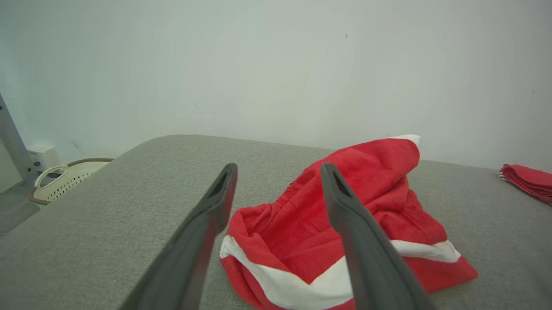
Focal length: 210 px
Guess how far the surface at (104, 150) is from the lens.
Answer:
Somewhere near 674 mm.
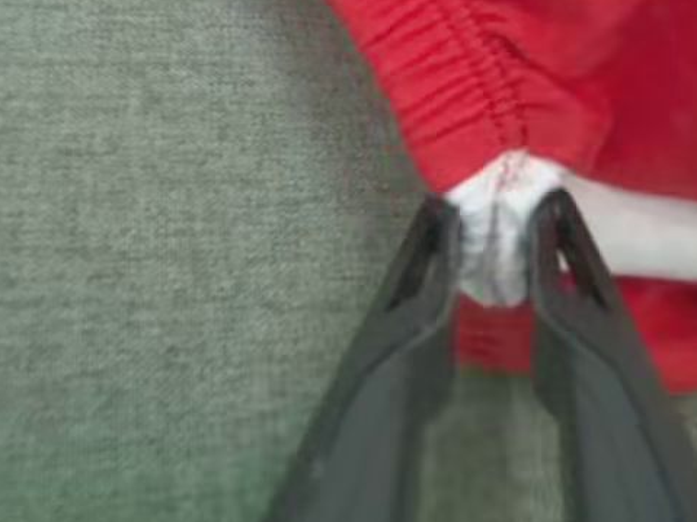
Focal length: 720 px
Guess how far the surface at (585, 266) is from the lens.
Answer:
Somewhere near 83 mm.
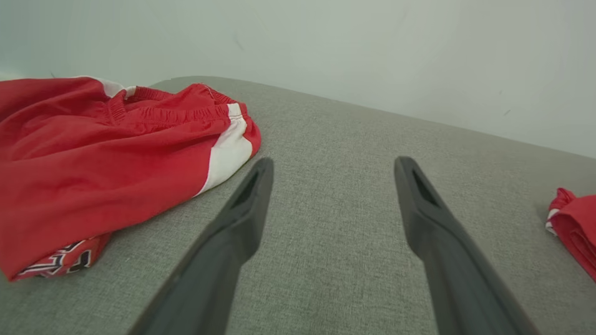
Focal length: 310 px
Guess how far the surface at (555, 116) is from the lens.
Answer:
Somewhere near 527 mm.
